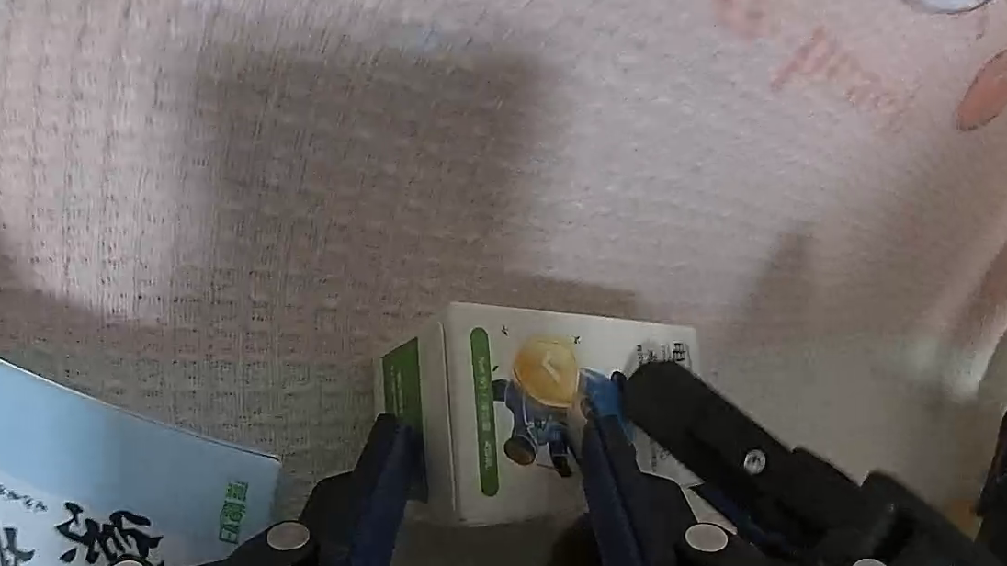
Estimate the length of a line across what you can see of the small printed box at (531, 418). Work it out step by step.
Physical size ≈ 4.7 cm
Opposite edges: (521, 519), (542, 311)
Apparent size = √((542 − 521)² + (519 − 311)²) = 209 px
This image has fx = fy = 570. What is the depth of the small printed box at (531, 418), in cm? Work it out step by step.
Distance from the camera = focal length × physical size / apparent size = 570 × 4.7 / 209 = 12.8 cm
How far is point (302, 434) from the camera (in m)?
0.143
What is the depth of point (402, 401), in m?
0.131
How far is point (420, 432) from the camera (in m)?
0.123
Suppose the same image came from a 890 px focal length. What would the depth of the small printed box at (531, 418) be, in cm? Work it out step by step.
Distance from the camera = focal length × physical size / apparent size = 890 × 4.7 / 209 = 20.0 cm
